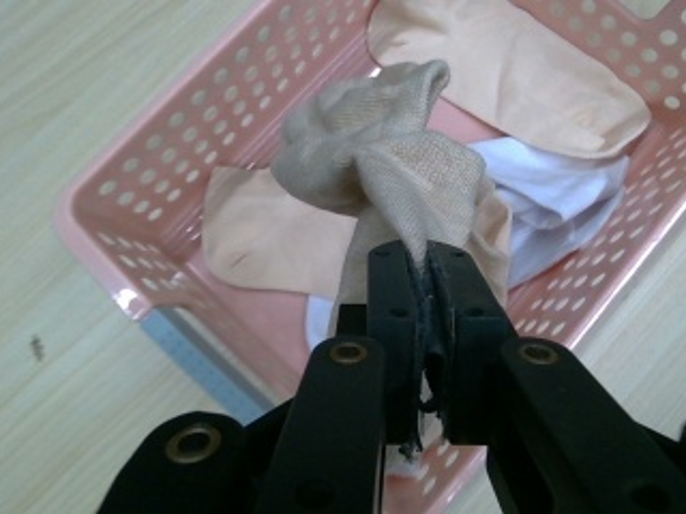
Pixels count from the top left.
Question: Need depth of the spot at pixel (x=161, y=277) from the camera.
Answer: 23.6 centimetres.

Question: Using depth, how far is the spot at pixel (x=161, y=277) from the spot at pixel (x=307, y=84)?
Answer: 14.8 centimetres.

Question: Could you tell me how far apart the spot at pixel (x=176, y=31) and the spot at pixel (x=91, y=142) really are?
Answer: 9.1 centimetres.

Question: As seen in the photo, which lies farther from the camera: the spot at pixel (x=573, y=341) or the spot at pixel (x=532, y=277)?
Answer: The spot at pixel (x=532, y=277).

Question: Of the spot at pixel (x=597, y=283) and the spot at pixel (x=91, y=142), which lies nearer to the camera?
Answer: The spot at pixel (x=597, y=283).

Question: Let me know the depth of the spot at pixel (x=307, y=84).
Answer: 29.5 centimetres.

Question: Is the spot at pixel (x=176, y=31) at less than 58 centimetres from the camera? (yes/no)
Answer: Yes.

